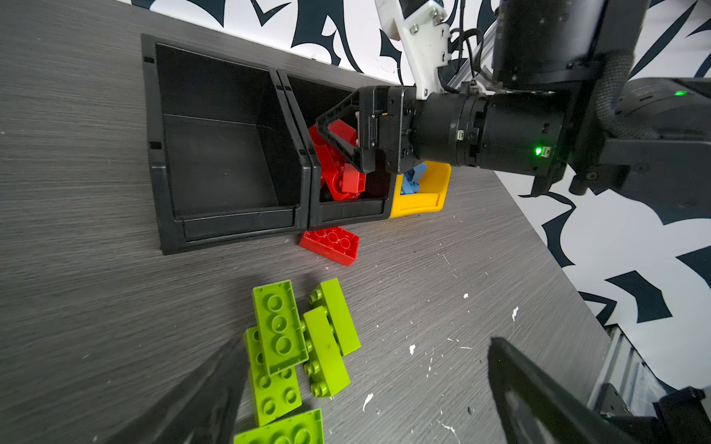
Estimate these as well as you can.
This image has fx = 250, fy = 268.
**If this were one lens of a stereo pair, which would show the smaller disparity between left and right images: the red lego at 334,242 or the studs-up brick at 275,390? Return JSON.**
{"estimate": "the red lego"}

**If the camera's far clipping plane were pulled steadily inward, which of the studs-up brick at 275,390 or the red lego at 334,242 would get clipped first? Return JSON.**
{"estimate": "the red lego"}

